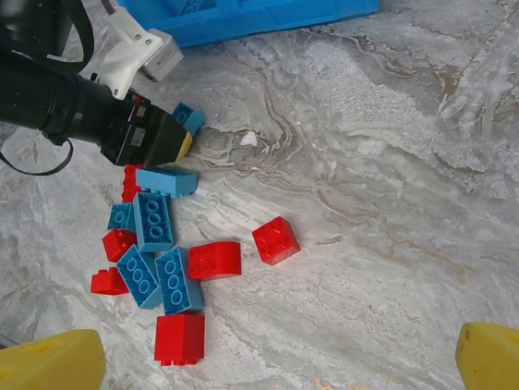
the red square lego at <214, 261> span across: 1.3 inches
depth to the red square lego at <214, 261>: 13.3 inches
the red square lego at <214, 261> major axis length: 2.0 inches
